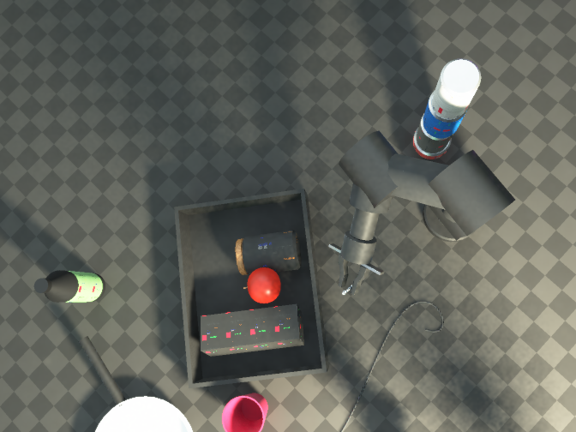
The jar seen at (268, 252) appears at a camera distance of 4 feet.
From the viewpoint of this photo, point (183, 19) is 4 feet away.
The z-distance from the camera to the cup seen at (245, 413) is 4 feet.
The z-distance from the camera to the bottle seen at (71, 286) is 4 feet.
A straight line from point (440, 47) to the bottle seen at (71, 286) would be 3 feet long.
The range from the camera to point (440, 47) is 4 feet.
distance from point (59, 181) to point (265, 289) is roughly 2 feet
